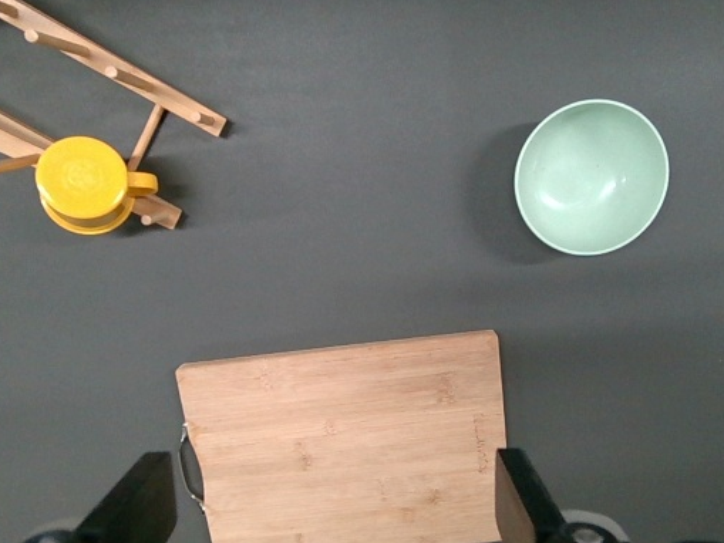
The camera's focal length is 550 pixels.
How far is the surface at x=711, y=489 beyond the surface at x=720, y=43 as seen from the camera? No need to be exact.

About 9cm further away.

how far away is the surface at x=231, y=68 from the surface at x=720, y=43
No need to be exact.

I get 45cm.

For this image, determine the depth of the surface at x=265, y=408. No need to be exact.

Approximately 57cm.

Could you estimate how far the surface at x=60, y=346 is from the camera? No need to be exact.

58cm, roughly.

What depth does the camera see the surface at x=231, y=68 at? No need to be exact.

I'd estimate 52cm.

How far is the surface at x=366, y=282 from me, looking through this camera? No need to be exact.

About 55cm from the camera.

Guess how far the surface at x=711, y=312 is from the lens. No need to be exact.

I'd say 55cm.

